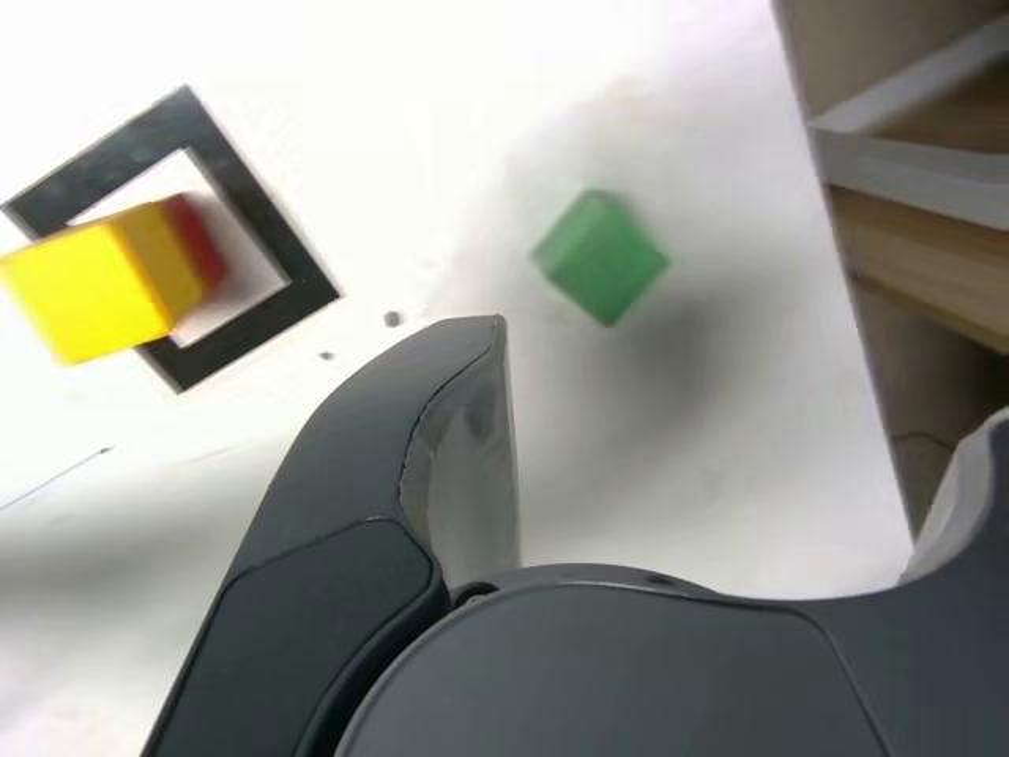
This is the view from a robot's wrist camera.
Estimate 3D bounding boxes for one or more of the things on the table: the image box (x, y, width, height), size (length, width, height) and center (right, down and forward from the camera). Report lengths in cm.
- green cube: [533, 191, 135, 135], [4.5, 4.2, 4.1], [4.0, -5.8, 27.8] cm

